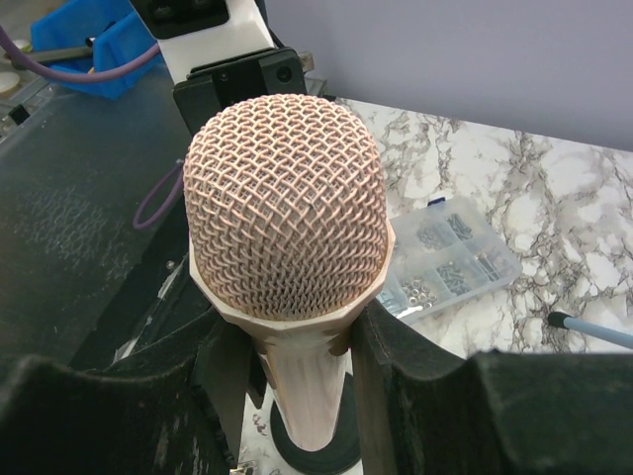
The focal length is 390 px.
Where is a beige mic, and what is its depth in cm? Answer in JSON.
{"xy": [291, 233], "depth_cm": 6.8}
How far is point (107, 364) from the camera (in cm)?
45.2
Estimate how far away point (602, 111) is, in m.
0.65
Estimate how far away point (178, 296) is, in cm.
50.5
